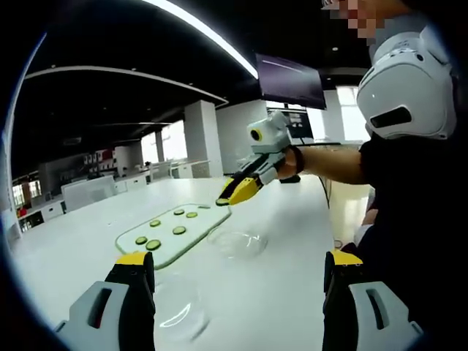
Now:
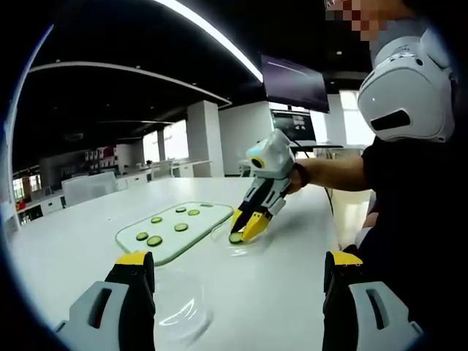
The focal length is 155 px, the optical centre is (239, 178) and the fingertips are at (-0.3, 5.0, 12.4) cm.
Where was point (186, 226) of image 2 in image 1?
[184, 229]
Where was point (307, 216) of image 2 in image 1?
[305, 214]
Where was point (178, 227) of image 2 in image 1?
[176, 230]
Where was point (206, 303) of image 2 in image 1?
[204, 305]
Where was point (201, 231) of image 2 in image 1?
[199, 234]
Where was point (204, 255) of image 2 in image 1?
[201, 258]
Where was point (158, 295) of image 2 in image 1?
[157, 296]
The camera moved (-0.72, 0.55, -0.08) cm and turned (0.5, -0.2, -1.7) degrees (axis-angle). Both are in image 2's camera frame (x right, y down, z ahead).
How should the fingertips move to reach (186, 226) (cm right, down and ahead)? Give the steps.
Match in image 1: (184, 229)
Lens distortion: small
With the camera's turn undone = (184, 229) rotated by (-0.5, 0.2, 1.7) degrees = (183, 229)
Shift in x = 183 − 186 = -3 px, too small to triangulate
Depth ≈ 31.5 cm
Right of the camera ≈ -11.5 cm
Down from the camera ≈ 10.5 cm
From the fingertips = (right, down, depth) − fingertips = (-11.5, 10.5, 31.5) − (-0.3, 5.0, 12.4) = (-11.2, 5.5, 19.1) cm
Between the fingers? no
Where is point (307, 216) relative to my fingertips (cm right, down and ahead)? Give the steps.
Match in image 1: (305, 214)
Lens distortion: small
With the camera's turn undone = (305, 214) rotated by (-0.5, 0.2, 1.7) degrees = (305, 217)
Shift in x = 305 − 307 = -2 px, too small to triangulate
Depth ≈ 32.9 cm
Right of the camera ≈ 15.9 cm
Down from the camera ≈ 8.8 cm
From the fingertips = (right, down, depth) − fingertips = (15.9, 8.8, 32.9) − (-0.3, 5.0, 12.4) = (16.2, 3.8, 20.5) cm
Between the fingers? no
